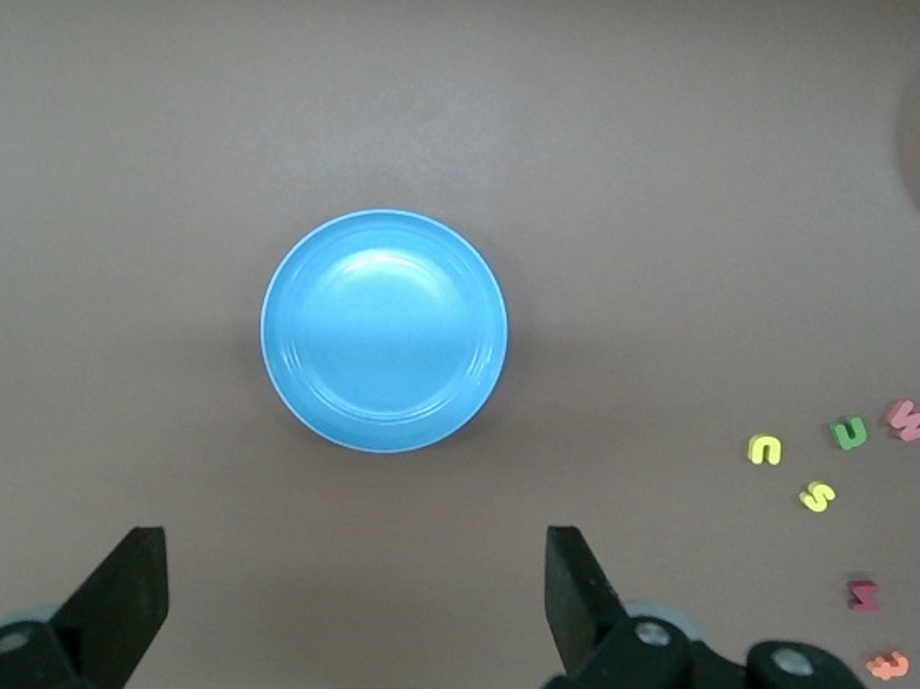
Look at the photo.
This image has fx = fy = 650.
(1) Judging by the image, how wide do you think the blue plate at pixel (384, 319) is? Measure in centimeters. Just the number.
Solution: 19.7
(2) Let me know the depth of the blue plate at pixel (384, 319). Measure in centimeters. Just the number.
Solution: 53.2
